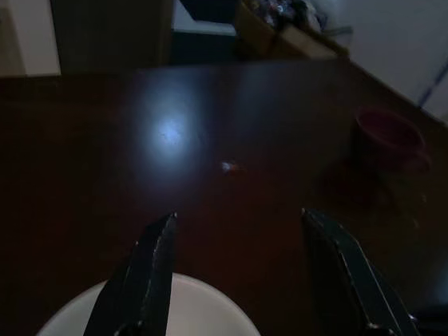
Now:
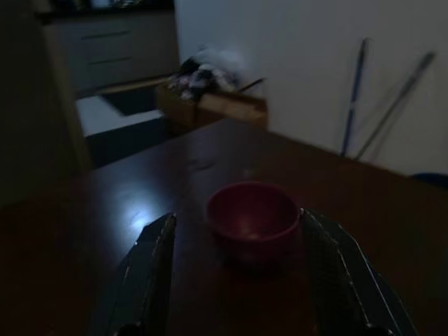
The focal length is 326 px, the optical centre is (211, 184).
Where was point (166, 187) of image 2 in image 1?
[295, 95]
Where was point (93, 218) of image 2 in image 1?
[237, 99]
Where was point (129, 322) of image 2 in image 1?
on the gripper
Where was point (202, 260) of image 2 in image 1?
[334, 161]
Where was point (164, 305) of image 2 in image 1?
on the gripper
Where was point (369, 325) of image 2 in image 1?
on the gripper
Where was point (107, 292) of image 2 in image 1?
on the gripper
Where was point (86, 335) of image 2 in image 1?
on the gripper
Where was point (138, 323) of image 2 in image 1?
on the gripper
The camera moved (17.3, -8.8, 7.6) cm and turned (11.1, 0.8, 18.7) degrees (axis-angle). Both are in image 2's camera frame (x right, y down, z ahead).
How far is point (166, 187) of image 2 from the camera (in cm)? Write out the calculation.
In image 1: (295, 95)
Lens distortion: small
Corrected for the turn = (295, 95) rotated by (-11.1, -0.8, -18.7) degrees = (265, 139)
Shift in x = 265 - 166 = 99 px
Pixels from centre = 265 - 211 = 54 px
Depth = (focal length * move right - pixels from centre * move ahead) / shift = (326 * 17.3 - 54 * 7.6) / 99 = (5639.8 - 410.4) / 99 = 5229.4 / 99 = 52.8 cm
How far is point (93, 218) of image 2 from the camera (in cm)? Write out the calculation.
In image 1: (237, 99)
Lens distortion: small
Corrected for the turn = (237, 99) rotated by (-11.1, -0.8, -18.7) degrees = (214, 160)
Shift in x = 214 - 93 = 121 px
Pixels from centre = 214 - 211 = 3 px
Depth = (focal length * move right - pixels from centre * move ahead) / shift = (326 * 17.3 - 3 * 7.6) / 121 = (5639.8 - 22.8) / 121 = 5617 / 121 = 46.4 cm
